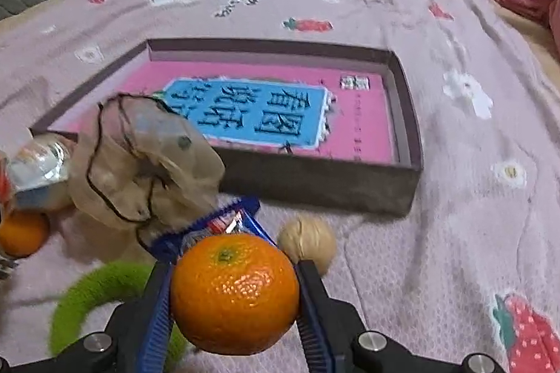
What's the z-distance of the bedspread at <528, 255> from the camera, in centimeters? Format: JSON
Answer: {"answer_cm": 19.2}
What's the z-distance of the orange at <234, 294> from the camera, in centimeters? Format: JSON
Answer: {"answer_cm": 9.5}
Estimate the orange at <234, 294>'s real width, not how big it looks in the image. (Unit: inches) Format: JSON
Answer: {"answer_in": 1.4}
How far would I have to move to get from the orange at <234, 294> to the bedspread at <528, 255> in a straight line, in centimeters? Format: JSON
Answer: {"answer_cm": 22.2}
